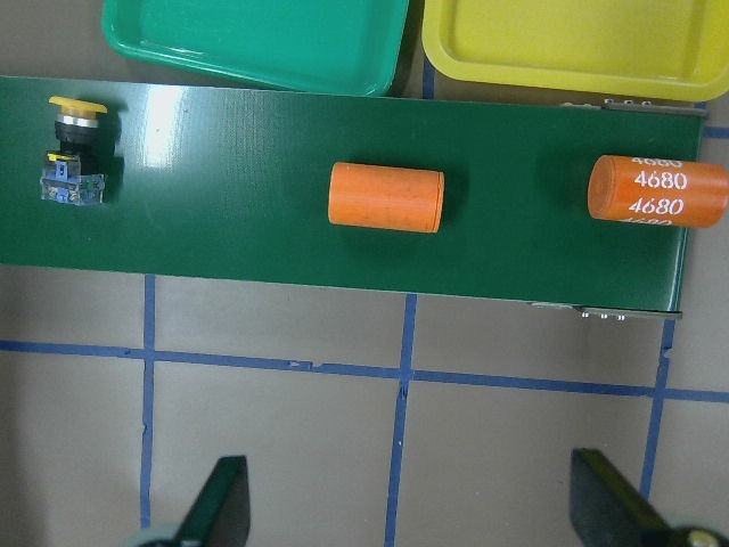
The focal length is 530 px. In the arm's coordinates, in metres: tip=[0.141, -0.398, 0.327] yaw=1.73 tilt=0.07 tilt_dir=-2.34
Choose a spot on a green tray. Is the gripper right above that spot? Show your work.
Green tray: at (219, 185)
Spot straight below the gripper: (395, 314)
Gap right in the image ≈ -0.135 m
Gap up in the image ≈ 0.115 m
Image right, in the arm's axes = (cos(yaw), sin(yaw)) = (cos(1.73), sin(1.73)) = (-0.159, 0.987)
Image up, in the arm's axes = (-sin(yaw), cos(yaw)) = (-0.987, -0.159)
Move = gap right × image right + gap up × image up = -0.135 × (-0.159, 0.987) + 0.115 × (-0.987, -0.159) = (-0.092, -0.152) m
Goal = tip + move = (0.141, -0.398) + (-0.092, -0.152) = (0.049, -0.550) m
Distance to move = √((-0.092)² + (-0.152)²) = 0.178 m
Lined up (within 0.02 m)? 0.178 ≥ 0.02, so no
